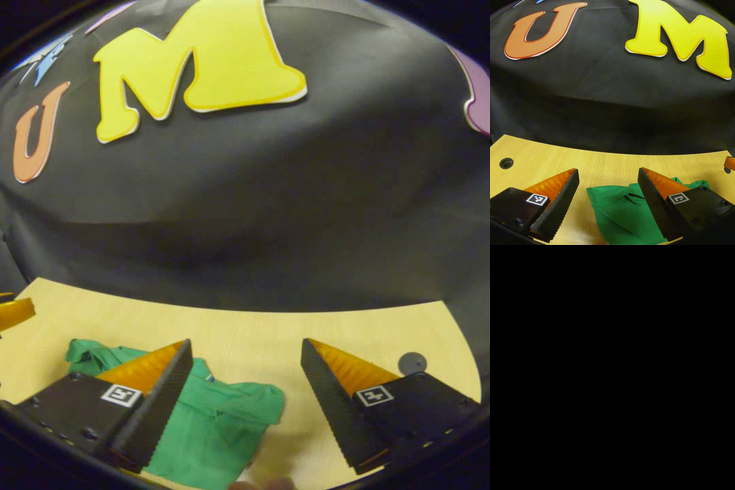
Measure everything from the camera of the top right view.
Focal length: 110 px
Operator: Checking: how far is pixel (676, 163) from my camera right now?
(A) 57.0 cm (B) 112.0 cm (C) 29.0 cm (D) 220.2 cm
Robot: C
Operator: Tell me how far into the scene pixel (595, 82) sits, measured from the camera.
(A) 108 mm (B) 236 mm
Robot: B
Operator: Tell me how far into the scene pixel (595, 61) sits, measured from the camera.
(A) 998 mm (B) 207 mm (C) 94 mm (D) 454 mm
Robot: B
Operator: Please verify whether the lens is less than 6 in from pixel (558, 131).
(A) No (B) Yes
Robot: A
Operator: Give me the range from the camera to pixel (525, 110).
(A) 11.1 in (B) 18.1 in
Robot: A
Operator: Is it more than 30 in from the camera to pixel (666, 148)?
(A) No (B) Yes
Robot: A
